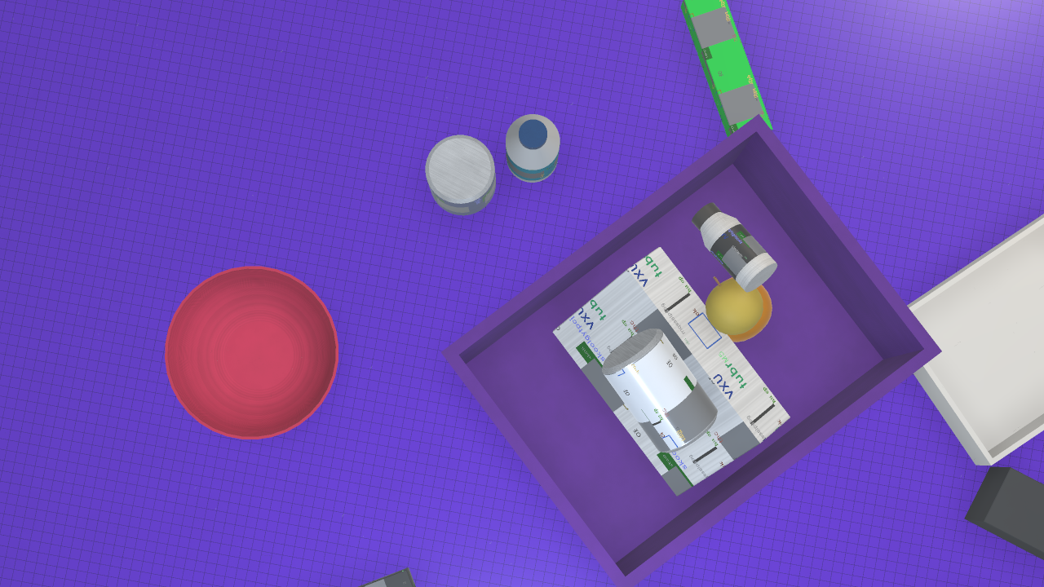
1. Distance of the bowl at (x=251, y=352) from the lens? Report lengths in cm.
212
2. The bottle at (x=532, y=147): less than 440 cm from camera?
yep
3. Tell me the distance between the spot at (x=667, y=6) and the box at (x=700, y=350). Report lengths in cm.
43
4. How far from the camera would you say the box at (x=700, y=350) is? Report lengths in cm.
197
5. Work out how far the can at (x=461, y=174) is from the camera's viewpoint. Report lengths in cm.
203
6. what is distance of the spot at (x=581, y=17) to the camera
Report lengths in cm.
215
